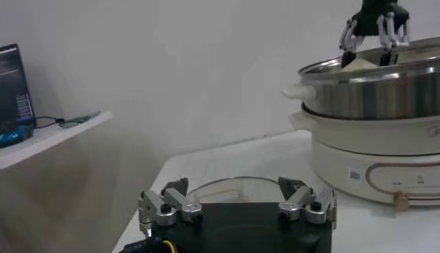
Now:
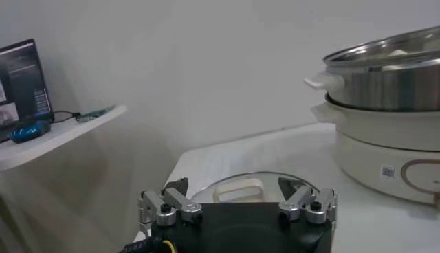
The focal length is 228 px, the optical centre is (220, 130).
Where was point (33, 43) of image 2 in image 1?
[16, 48]
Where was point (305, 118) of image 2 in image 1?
[286, 125]
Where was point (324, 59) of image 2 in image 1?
[299, 71]
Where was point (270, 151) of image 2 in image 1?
[252, 157]
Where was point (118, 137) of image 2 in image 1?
[103, 142]
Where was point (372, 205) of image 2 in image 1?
[342, 206]
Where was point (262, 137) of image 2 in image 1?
[246, 144]
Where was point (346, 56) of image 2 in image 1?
[318, 69]
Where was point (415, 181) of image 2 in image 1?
[378, 183]
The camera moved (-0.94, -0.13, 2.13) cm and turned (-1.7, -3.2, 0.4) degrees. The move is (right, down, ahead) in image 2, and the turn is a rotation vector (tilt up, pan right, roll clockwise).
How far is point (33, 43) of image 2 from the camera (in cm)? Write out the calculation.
Match in image 1: (16, 48)
Lens distortion: small
With the camera's turn undone = (16, 48) rotated by (1.7, 3.2, -0.4) degrees = (35, 46)
Shift in y = 46 − 43 = 3 px, too small to triangulate
Depth by eye ≈ 68.2 cm
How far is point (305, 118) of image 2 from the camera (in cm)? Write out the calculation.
Match in image 1: (286, 125)
Lens distortion: small
With the camera's turn undone = (286, 125) rotated by (1.7, 3.2, -0.4) degrees = (300, 118)
Shift in x = 300 − 305 = -5 px, too small to triangulate
Depth by eye ≈ 72.6 cm
